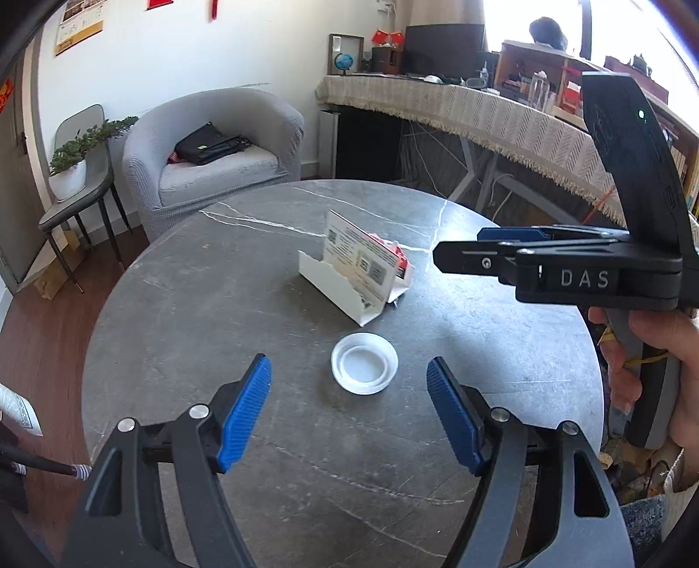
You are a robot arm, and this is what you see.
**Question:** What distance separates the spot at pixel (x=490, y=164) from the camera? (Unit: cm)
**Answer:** 94.2 cm

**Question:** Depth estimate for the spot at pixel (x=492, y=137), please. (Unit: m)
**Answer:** 0.651 m

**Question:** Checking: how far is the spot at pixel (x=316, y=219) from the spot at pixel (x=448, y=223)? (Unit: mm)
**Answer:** 159 mm

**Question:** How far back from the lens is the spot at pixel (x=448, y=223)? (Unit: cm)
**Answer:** 30.8 cm

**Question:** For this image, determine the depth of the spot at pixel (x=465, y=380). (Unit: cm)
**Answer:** 16.0 cm

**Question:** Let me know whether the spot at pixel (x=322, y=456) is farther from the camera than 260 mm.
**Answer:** no

